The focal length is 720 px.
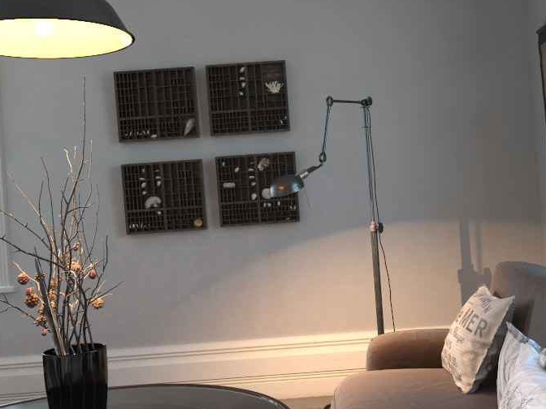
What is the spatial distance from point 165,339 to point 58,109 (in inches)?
59.2

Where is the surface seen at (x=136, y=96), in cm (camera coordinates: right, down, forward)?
(-80, -64, 428)

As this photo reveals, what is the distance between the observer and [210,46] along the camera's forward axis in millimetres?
4310

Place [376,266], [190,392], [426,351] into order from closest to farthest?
[190,392] → [426,351] → [376,266]

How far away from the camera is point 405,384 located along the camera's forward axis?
264 cm

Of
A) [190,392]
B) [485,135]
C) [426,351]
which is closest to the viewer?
[190,392]

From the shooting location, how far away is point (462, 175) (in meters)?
4.23

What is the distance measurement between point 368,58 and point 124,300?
2043mm

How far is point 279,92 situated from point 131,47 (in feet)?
3.01

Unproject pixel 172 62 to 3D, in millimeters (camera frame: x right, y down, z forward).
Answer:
(-593, -847, 4319)

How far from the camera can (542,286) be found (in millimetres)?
2421

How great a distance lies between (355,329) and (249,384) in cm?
70

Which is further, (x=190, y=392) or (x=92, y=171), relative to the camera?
(x=92, y=171)

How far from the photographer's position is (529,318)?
2461 millimetres

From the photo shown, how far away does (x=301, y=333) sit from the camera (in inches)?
169

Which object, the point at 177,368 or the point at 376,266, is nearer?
the point at 376,266

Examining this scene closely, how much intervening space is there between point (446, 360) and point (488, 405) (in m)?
0.44

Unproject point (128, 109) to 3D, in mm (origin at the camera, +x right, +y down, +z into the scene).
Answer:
(-849, -560, 4320)

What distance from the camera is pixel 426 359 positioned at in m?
2.98

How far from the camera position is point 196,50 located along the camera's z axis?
4.31 m

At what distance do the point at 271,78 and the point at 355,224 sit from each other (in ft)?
3.28

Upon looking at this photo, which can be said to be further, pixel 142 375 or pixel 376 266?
pixel 142 375

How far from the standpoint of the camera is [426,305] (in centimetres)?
424
